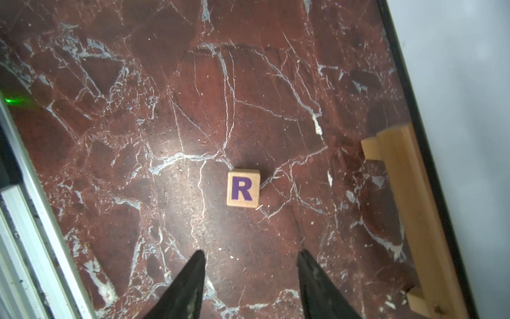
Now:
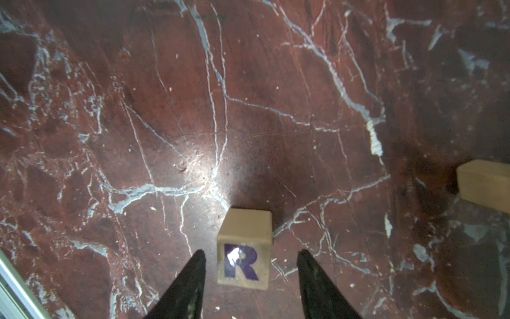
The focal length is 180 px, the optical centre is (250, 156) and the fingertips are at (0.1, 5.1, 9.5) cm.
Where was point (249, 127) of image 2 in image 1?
[247, 117]
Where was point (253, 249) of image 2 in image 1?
[249, 179]
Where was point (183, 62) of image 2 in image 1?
[211, 79]
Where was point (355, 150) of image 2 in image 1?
[307, 131]
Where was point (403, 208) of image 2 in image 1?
[337, 166]
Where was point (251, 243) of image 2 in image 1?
[248, 175]
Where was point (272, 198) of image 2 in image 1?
[260, 162]
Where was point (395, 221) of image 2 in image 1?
[333, 175]
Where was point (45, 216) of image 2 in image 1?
[97, 178]
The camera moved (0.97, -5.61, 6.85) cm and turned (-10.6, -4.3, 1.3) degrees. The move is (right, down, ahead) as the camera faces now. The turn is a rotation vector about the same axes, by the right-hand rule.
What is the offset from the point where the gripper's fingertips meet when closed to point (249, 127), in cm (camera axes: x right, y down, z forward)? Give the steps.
In image 1: (247, 117)
Lens distortion: small
Without the rotation = (247, 117) rotated by (10.6, 4.3, -1.3) degrees = (259, 80)
Disparity in y = 80 - 127 = -47 px
Pixels from centre = 80 - 156 = -76 px
Depth = (focal length * move down - pixels from centre * move ahead) / disparity = (180 * (-5.61) - (-76) * 6.85) / (-47) = (-1009.8 - (-520.6)) / (-47) = -489.2 / (-47) = 10.4 cm
Right of the camera = (x - centre x) * depth / focal length = (249 - 250) * 10.4 / 180 = -0.1 cm
Down from the camera = (y - centre y) * depth / focal length = (127 - 156) * 10.4 / 180 = -1.7 cm
From the fingertips = (right, down, depth) - fingertips = (-0.1, -1.7, 10.4) - (0.1, 5.1, 9.5) = (-0.2, -6.8, 0.9) cm
Between the fingers? no
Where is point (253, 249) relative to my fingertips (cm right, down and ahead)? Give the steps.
In image 1: (249, 179)
Lens distortion: small
Without the rotation = (249, 179) rotated by (10.6, 4.3, -1.3) degrees = (263, 145)
Disparity in y = 145 - 249 = -104 px
Pixels from centre = 145 - 156 = -11 px
Depth = (focal length * move down - pixels from centre * move ahead) / disparity = (180 * (-5.61) - (-11) * 6.85) / (-104) = (-1009.8 - (-75.35)) / (-104) = -934.45 / (-104) = 9.0 cm
Right of the camera ~ 0.2 cm
Down from the camera ~ 4.3 cm
From the fingertips = (right, down, depth) - fingertips = (0.2, 4.3, 9.0) - (0.1, 5.1, 9.5) = (0.1, -0.8, -0.5) cm
Between the fingers? yes
